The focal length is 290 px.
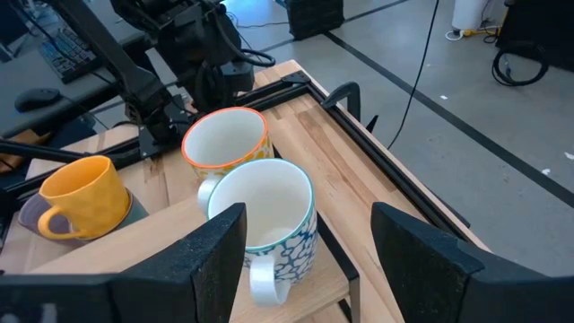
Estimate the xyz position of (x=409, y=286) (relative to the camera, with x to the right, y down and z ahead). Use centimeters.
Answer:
(3.5, 3.4, 8.1)

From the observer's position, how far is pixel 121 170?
66.3 cm

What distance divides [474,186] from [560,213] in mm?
307

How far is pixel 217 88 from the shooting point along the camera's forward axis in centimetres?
46.1

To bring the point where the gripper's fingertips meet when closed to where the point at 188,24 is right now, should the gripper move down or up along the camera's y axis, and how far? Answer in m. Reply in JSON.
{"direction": "up", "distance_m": 0.197}

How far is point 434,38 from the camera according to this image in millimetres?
2283

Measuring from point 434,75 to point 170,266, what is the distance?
2238mm

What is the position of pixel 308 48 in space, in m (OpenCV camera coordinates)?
(0.206, -0.993, 2.523)

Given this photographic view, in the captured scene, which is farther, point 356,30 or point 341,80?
point 356,30

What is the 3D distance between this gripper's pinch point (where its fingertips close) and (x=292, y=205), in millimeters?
134

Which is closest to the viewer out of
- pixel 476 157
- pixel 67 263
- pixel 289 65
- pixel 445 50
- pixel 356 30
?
pixel 67 263

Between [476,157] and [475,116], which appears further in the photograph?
[475,116]

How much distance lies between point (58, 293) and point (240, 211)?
64 mm

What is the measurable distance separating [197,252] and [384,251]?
0.060m

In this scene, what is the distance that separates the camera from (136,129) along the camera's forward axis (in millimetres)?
763

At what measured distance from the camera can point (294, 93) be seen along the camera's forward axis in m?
0.754

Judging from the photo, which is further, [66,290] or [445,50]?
[445,50]

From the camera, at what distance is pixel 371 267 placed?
0.430 meters

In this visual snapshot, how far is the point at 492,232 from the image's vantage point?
1.166 meters

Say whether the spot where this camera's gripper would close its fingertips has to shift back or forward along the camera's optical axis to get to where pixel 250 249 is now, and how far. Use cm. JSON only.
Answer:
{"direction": "forward", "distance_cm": 8.7}

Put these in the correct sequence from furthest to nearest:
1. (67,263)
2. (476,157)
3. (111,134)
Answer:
(476,157) > (111,134) > (67,263)

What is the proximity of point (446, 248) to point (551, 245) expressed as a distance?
1.444m

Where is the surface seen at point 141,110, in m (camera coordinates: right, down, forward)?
(-0.301, -0.109, 0.610)

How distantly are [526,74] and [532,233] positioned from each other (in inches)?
45.43

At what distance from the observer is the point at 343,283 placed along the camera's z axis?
0.911 ft

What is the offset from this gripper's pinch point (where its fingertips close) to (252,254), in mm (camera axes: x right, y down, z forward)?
(-33, 44, 90)

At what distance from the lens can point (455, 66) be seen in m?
1.984
